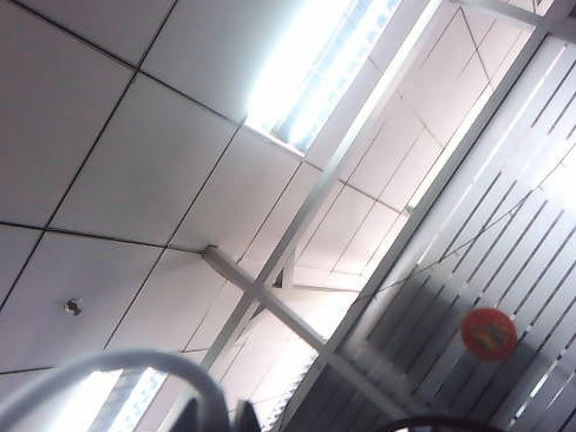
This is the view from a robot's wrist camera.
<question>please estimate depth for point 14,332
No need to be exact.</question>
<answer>About 172 cm</answer>
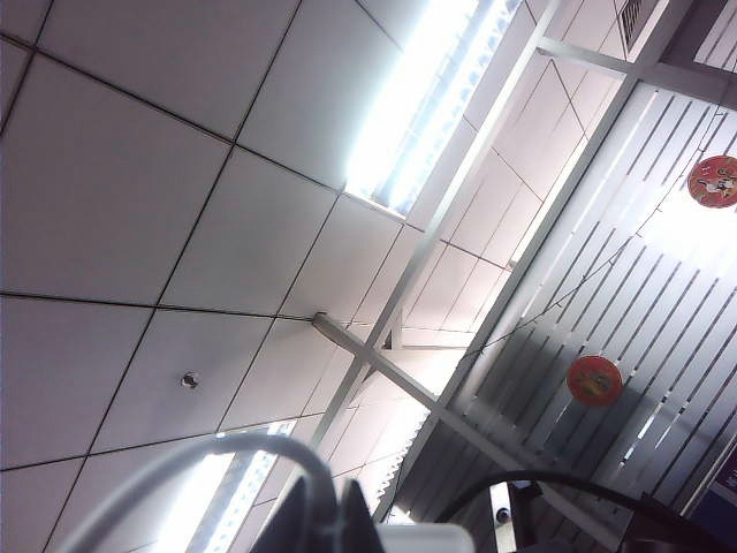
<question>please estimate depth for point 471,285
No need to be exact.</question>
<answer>About 329 cm</answer>
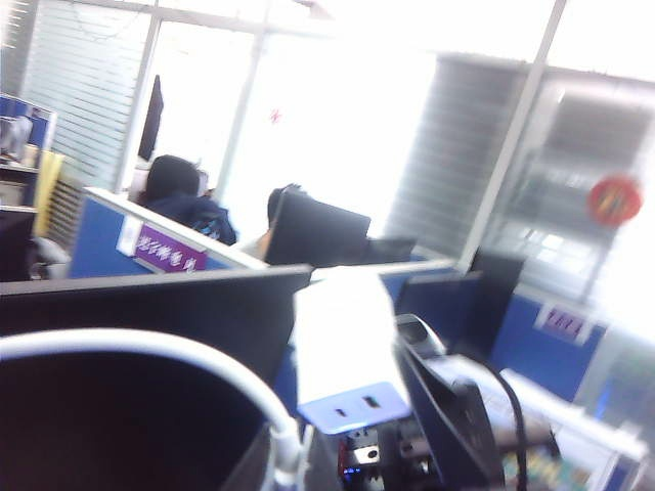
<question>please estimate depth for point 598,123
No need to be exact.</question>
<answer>About 169 cm</answer>
